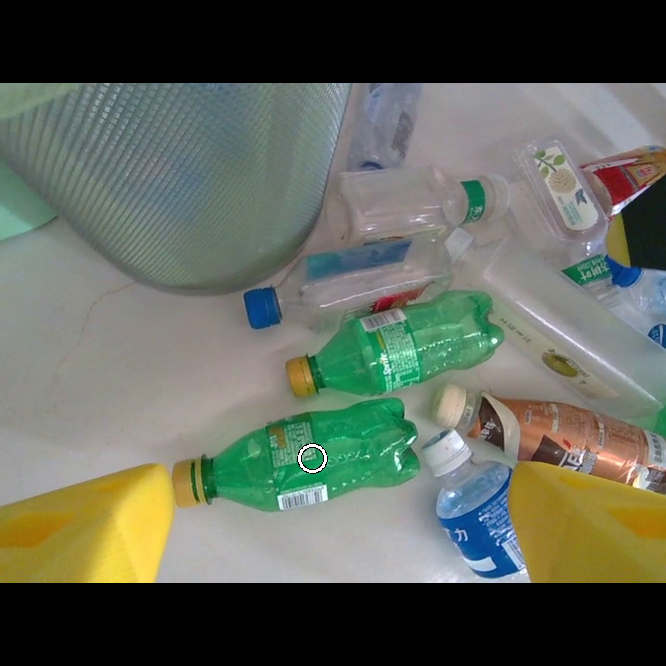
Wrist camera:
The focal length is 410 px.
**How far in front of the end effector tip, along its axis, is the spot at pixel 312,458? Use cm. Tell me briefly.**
Approx. 13 cm.

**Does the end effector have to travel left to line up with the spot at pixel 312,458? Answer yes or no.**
Yes

